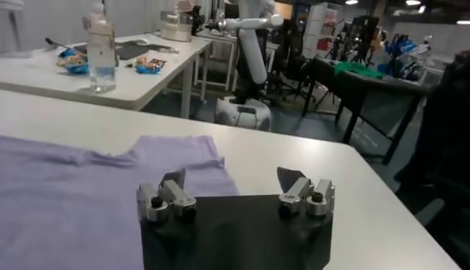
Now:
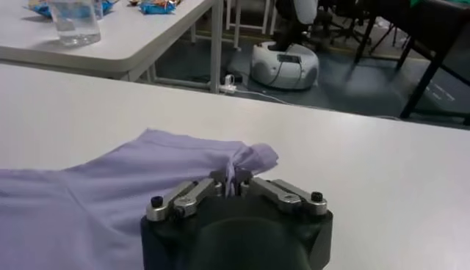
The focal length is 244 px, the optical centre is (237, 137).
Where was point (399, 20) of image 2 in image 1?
[329, 84]
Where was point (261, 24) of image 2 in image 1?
[224, 82]
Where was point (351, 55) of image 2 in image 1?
[299, 109]
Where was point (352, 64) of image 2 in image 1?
[300, 117]
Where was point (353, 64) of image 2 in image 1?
[301, 116]
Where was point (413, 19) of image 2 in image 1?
[338, 84]
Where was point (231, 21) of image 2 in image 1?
[199, 78]
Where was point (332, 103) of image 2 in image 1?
hidden
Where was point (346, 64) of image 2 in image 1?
[295, 116]
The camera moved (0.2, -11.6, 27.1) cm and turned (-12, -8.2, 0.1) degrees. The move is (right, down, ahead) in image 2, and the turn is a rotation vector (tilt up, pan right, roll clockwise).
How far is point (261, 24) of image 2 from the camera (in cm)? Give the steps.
Same point in image 1: (224, 82)
Lens distortion: small
Without the rotation = (224, 82) rotated by (12, 8.2, -0.1) degrees = (259, 24)
Parallax in x = 259 - 261 = -2 px, too small to triangulate
Depth by eye ~ 358.1 cm
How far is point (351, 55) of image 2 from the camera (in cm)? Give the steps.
Same point in image 1: (299, 109)
Lens distortion: small
Without the rotation = (299, 109) rotated by (12, 8.2, -0.1) degrees = (342, 52)
Parallax in x = 342 - 351 = -9 px, too small to triangulate
Depth by eye ~ 292.6 cm
